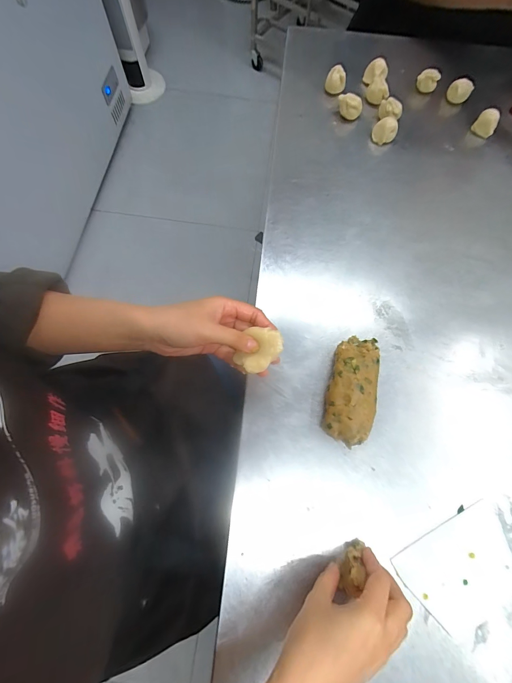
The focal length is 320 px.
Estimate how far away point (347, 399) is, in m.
0.356
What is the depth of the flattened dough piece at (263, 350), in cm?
33.4
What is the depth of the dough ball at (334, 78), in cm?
53.3
